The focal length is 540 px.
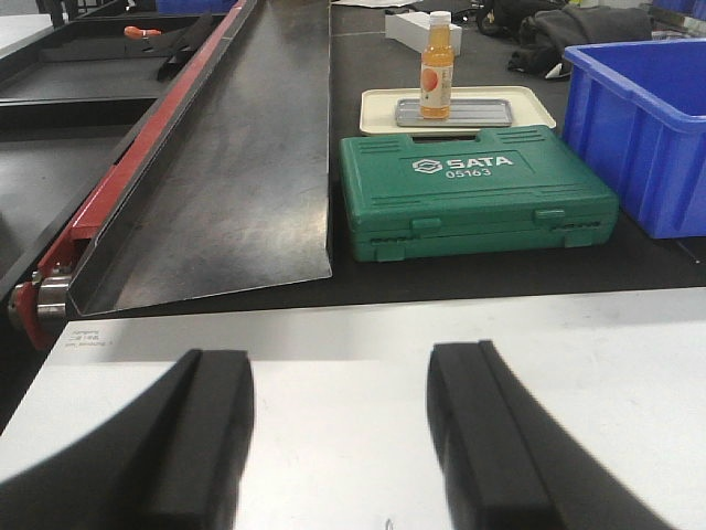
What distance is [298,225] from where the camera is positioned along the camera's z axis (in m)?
0.72

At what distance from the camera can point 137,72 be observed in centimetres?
194.0

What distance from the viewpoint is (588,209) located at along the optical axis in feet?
2.25

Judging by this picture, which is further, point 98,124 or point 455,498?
point 98,124

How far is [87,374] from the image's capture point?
0.62m

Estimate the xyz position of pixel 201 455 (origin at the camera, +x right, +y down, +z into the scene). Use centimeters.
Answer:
(-2.3, 3.4, 8.8)

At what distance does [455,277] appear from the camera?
0.71 m

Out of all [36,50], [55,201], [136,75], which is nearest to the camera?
[55,201]

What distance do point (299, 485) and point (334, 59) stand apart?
1.31 m

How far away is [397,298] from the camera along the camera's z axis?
70.3cm

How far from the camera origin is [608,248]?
72.2cm

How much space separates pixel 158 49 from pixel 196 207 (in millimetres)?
1429

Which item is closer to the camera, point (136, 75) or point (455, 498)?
point (455, 498)

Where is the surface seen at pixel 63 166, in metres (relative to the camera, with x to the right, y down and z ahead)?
(-0.645, -0.174, 1.270)

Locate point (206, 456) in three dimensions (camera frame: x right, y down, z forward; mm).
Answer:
(-22, 34, 88)

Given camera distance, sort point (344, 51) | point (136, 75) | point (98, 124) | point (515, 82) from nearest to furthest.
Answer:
point (515, 82) → point (98, 124) → point (344, 51) → point (136, 75)

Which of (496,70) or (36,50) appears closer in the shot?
(496,70)

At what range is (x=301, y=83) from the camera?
1.29 metres

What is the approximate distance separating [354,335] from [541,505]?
0.59m

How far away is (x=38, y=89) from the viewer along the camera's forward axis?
1.83 meters

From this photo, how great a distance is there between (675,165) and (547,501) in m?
0.71

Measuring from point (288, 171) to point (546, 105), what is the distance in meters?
0.64

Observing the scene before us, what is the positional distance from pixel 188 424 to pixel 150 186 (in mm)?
840
